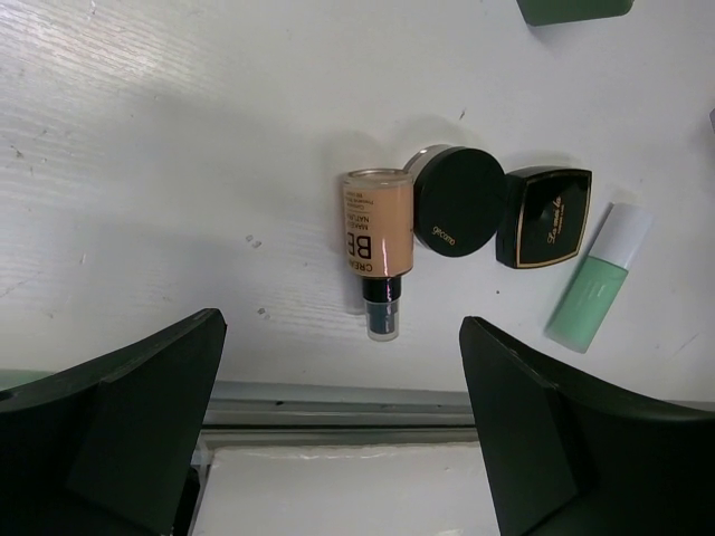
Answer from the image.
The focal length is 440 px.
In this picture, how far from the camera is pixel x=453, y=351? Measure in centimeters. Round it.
32
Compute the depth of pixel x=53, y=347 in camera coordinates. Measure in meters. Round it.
0.20
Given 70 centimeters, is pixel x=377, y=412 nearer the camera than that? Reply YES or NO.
YES
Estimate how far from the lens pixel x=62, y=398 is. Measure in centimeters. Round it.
7
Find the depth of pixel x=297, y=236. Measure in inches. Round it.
9
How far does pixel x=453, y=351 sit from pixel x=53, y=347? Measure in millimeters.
240
